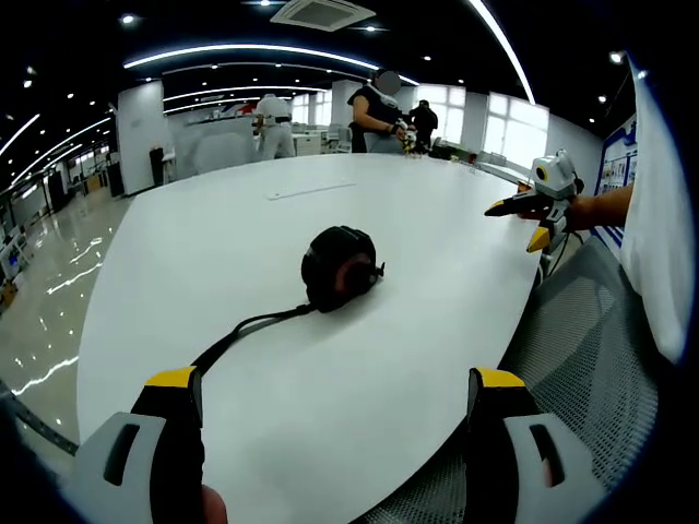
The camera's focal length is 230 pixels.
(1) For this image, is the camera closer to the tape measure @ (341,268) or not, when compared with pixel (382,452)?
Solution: No.
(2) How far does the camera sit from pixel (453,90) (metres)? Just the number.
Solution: 4.172
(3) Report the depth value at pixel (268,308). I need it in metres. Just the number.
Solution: 0.261
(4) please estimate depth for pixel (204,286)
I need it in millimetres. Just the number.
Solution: 281
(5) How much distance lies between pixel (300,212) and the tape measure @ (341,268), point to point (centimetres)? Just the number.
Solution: 31.2
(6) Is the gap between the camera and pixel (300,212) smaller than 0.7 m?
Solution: Yes.
